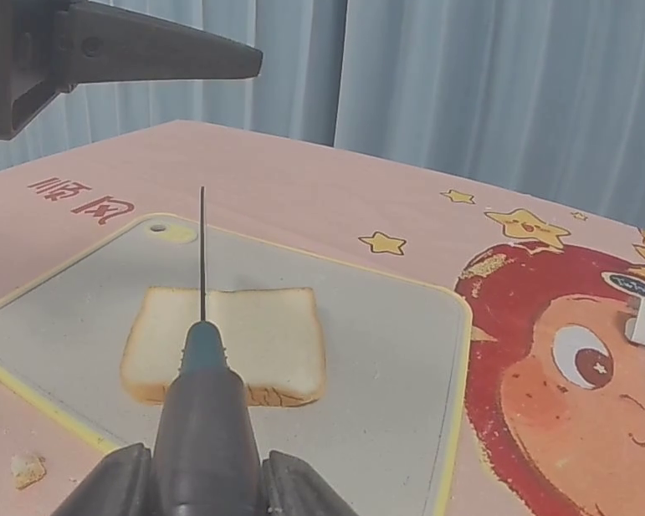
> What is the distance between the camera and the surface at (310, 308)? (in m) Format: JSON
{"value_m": 0.24}
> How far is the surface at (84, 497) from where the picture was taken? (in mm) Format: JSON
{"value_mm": 66}
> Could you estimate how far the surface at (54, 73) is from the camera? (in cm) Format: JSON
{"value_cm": 12}
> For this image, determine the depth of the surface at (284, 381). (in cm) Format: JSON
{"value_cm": 19}
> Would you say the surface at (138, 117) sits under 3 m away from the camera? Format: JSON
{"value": true}
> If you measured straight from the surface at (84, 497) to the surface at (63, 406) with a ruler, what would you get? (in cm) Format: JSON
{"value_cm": 13}
